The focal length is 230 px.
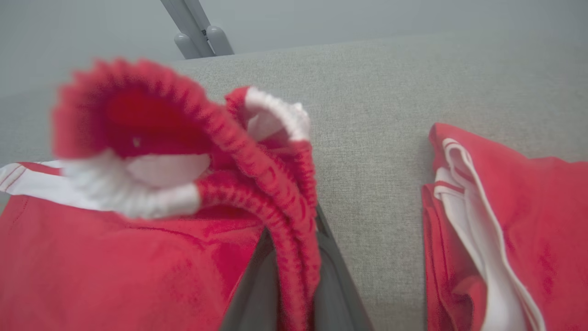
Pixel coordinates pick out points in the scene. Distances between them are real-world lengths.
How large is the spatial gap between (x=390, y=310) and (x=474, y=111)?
0.15 metres

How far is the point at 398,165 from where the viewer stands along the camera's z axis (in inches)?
5.91

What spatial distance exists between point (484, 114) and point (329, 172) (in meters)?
0.12

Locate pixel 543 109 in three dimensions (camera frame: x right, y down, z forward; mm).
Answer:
(176, -53, 152)

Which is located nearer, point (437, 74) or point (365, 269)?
point (365, 269)

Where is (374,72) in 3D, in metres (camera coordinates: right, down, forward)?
(0.068, -0.095, 0.192)

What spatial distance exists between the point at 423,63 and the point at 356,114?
80mm

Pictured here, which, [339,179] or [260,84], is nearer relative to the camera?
[339,179]

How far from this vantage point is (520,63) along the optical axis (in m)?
0.17

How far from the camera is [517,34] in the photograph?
0.19 m

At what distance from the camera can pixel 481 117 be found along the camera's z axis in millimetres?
156

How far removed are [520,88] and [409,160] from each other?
10.9cm

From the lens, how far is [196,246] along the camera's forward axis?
14.3 cm

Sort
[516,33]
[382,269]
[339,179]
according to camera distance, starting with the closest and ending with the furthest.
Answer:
[382,269] < [339,179] < [516,33]

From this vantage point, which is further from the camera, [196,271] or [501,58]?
[501,58]

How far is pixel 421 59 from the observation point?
0.630ft

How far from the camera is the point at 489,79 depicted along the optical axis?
6.70 inches

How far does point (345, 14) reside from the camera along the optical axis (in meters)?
0.42

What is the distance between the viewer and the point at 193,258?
14.0 cm

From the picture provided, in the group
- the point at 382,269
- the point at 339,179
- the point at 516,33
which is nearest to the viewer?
the point at 382,269

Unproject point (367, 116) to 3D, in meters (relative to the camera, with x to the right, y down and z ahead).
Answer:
(0.055, -0.051, 0.171)

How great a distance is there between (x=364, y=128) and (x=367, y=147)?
17 mm

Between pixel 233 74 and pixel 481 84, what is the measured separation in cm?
21.2
